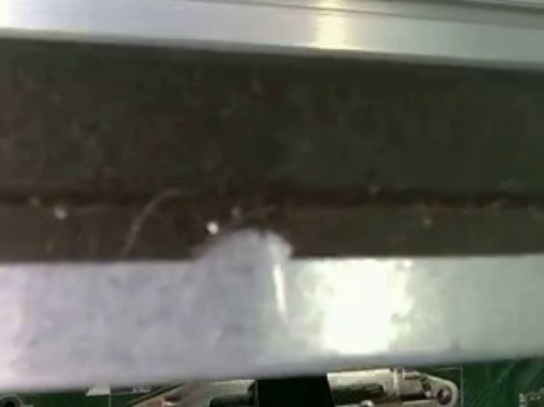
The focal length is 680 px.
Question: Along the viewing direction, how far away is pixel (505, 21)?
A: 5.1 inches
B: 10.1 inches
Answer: B

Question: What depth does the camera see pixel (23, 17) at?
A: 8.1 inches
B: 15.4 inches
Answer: A

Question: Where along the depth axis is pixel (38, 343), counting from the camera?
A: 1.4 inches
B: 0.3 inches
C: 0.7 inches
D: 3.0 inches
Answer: A

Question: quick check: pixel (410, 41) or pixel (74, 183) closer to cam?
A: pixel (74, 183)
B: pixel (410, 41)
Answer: A

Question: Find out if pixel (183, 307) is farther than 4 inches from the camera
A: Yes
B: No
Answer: B

